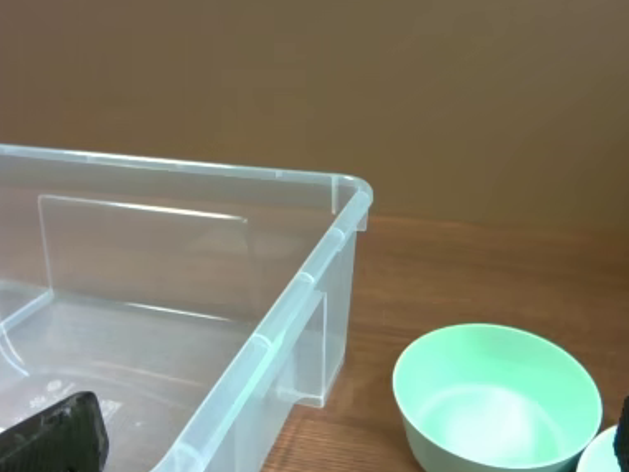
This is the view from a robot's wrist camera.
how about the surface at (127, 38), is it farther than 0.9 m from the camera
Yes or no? No.
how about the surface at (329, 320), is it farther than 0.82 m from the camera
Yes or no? No.
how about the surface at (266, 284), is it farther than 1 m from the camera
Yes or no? No.
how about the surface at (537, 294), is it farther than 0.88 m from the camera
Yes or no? No.
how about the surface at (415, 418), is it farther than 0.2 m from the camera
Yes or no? Yes.
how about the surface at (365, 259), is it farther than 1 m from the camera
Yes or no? No.
